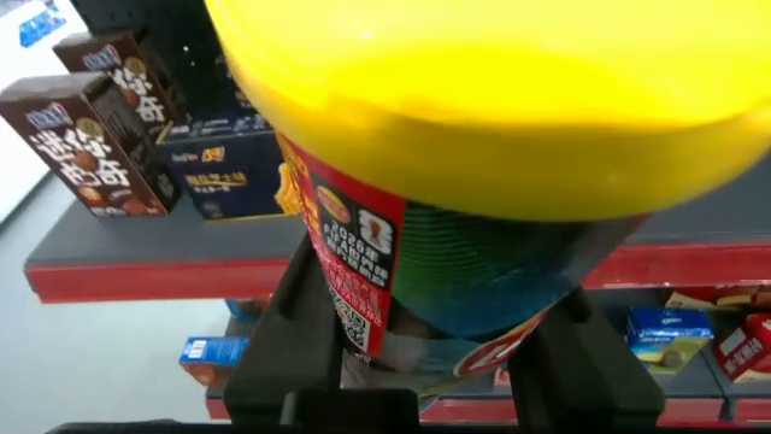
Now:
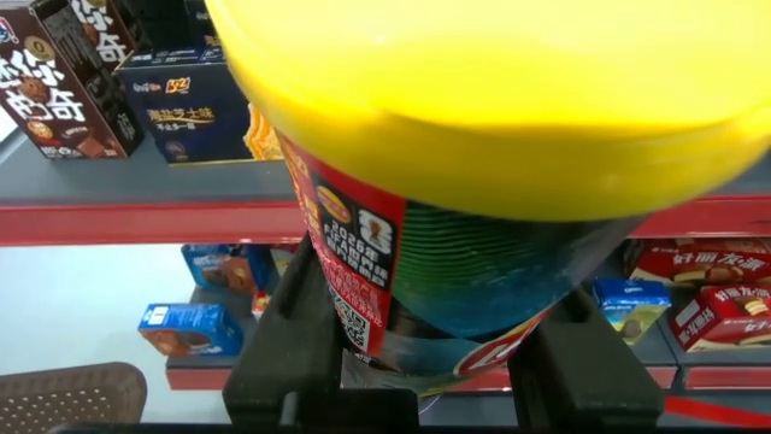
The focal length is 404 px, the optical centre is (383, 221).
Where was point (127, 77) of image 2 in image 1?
[166, 149]
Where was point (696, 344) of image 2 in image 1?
[744, 374]
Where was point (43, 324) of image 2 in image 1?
[91, 347]
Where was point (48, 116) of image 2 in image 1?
[97, 182]
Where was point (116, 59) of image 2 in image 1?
[155, 118]
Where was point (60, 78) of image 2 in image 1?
[108, 151]
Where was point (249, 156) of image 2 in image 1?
[281, 211]
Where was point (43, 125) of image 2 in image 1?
[93, 190]
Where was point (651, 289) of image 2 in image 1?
[691, 320]
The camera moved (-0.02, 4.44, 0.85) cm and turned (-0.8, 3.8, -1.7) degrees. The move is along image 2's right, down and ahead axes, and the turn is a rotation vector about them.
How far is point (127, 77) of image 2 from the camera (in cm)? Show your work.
Match in image 1: (166, 149)
Lens distortion: small
Without the rotation = (166, 149) rotated by (0.8, -3.8, 1.7) degrees = (132, 133)
Parallax in y = 133 − 77 = 56 px
Pixels from centre = 133 − 221 = -88 px
Depth = (focal length × move down − pixels from centre × move ahead) ÷ parallax = (404 × 4.44 − (-88) × 0.85) ÷ 56 = (1793.76 − (-74.8)) ÷ 56 = 1868.56 ÷ 56 = 33.4 cm
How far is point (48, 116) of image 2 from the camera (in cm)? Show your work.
Match in image 1: (97, 182)
Lens distortion: small
Without the rotation = (97, 182) rotated by (0.8, -3.8, 1.7) degrees = (56, 165)
Parallax in y = 165 − 116 = 49 px
Pixels from centre = 165 − 221 = -56 px
Depth = (focal length × move down − pixels from centre × move ahead) ÷ parallax = (404 × 4.44 − (-56) × 0.85) ÷ 49 = (1793.76 − (-47.6)) ÷ 49 = 1841.36 ÷ 49 = 37.6 cm
